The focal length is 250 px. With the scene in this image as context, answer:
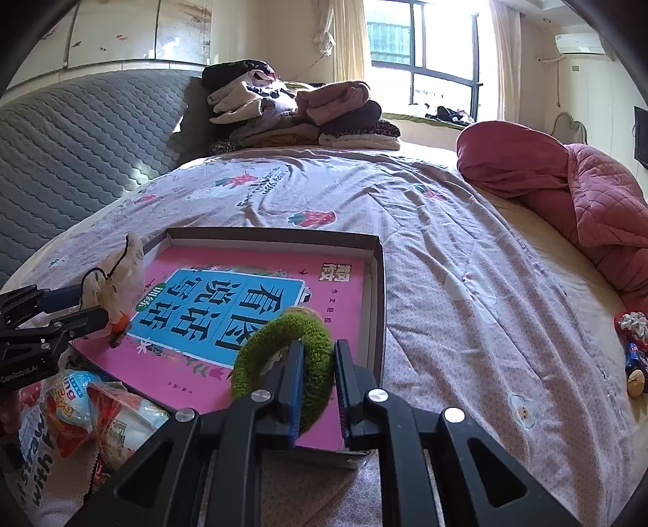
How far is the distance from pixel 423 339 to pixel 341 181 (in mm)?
432

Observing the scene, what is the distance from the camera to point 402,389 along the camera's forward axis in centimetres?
15.3

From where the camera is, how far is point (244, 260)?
0.937 ft

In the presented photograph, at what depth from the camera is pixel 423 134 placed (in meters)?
2.207

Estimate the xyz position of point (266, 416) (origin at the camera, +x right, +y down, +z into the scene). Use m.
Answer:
(-0.018, 0.043, 0.071)

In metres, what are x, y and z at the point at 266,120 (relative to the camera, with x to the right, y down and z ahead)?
(-0.279, -0.823, 1.036)

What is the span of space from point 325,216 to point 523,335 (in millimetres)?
325

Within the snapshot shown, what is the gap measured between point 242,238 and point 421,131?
2754mm

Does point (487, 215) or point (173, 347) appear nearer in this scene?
point (173, 347)

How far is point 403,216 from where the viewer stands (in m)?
0.382

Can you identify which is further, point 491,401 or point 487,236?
point 487,236

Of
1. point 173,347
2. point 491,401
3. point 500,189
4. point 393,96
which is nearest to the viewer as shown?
point 491,401

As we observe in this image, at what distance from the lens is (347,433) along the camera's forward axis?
0.214 ft

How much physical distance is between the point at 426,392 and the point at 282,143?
1234 millimetres

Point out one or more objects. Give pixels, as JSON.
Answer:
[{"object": "green crocheted ring", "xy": [284, 353]}]

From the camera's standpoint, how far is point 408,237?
0.330 m

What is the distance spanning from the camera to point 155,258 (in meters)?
0.297

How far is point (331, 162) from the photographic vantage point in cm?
66.0
